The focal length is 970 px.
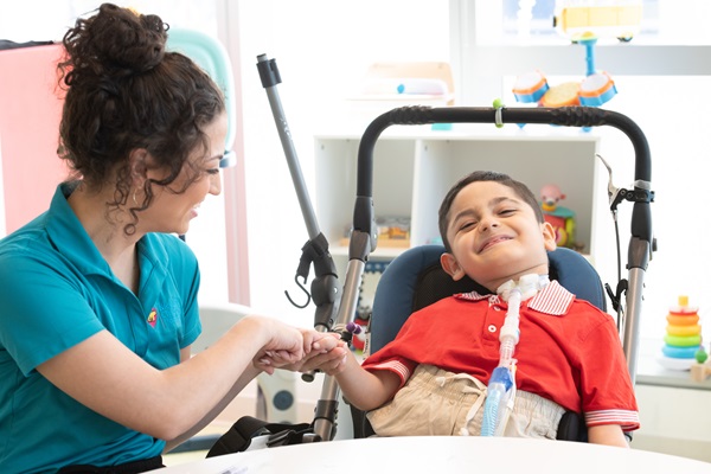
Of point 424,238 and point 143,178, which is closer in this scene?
point 143,178

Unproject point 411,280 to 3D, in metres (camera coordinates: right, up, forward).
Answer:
(0.11, -0.08, 1.88)

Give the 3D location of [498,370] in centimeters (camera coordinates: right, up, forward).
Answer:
(22, -20, 146)

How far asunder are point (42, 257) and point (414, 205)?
1.69 metres

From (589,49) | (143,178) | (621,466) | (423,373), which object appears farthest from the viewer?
(589,49)

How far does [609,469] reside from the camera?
1128 mm

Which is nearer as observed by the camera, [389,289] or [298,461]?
[298,461]

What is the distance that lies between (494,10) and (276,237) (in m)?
1.11

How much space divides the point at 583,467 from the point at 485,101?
2.33 metres

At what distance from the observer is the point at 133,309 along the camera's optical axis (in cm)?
143

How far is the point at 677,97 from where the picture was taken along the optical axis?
313 cm

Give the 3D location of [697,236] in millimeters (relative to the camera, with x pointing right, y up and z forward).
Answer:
(1115, 2, 3158)

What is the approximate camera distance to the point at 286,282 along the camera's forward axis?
3555 millimetres

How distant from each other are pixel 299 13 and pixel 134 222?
2110 millimetres

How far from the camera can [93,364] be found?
48.2 inches

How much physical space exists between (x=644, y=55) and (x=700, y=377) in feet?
3.43

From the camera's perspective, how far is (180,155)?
1.33 m

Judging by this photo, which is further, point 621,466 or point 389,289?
point 389,289

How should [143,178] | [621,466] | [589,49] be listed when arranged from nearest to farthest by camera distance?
[621,466], [143,178], [589,49]

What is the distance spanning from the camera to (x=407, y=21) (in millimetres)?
3285

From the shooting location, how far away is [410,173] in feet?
10.3

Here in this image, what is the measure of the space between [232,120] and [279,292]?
1.34 meters

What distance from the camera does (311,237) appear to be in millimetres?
2186
